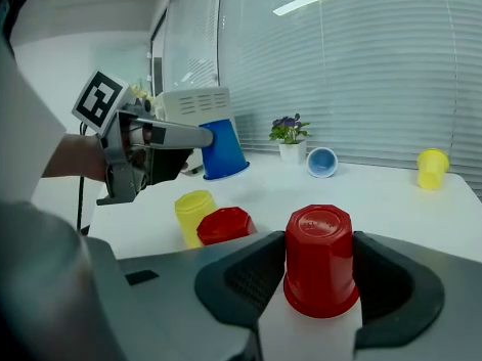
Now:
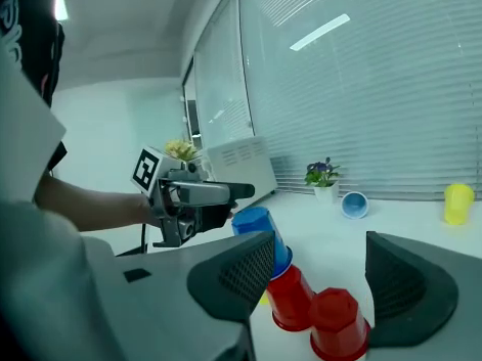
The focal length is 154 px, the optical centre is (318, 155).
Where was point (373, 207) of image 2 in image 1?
[341, 168]
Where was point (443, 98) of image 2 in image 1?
[426, 65]
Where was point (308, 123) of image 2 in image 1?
[280, 77]
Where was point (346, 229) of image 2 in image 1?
[312, 188]
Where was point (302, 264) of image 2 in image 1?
[257, 221]
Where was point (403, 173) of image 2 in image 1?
[376, 137]
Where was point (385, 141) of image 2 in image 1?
[360, 102]
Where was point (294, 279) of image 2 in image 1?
[235, 225]
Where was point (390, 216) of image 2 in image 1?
[359, 177]
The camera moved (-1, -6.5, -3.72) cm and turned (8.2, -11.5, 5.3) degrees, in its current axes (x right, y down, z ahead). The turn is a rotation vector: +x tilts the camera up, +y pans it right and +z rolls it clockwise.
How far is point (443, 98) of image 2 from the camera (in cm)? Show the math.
Match in image 1: (426, 65)
Lens distortion: too large to triangulate
Depth ~ 32.2 cm
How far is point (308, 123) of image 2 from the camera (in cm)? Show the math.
Match in image 1: (280, 77)
Lens distortion: too large to triangulate
Depth ~ 59.6 cm
